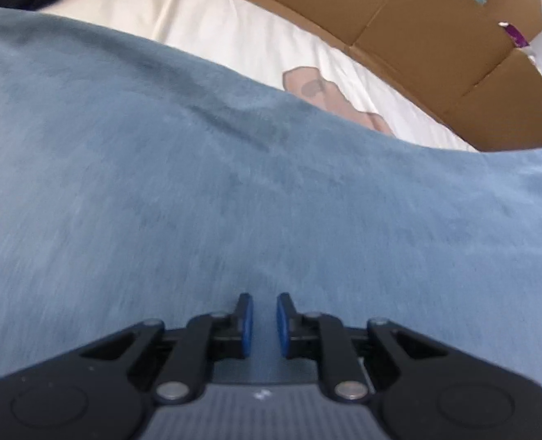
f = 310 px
In this image, the depth of pixel (x=267, y=40) is roughly 11.0 inches.
Out of pixel (x=129, y=26) and pixel (x=24, y=327), closest to the camera is pixel (x=24, y=327).
Given pixel (x=329, y=291) and pixel (x=368, y=141), the farther one from the lens is pixel (x=368, y=141).
Seen from the camera, pixel (x=242, y=269) lies at a depth of 6.2 inches.
The picture puts pixel (x=18, y=129) at a depth of 4.6 inches.
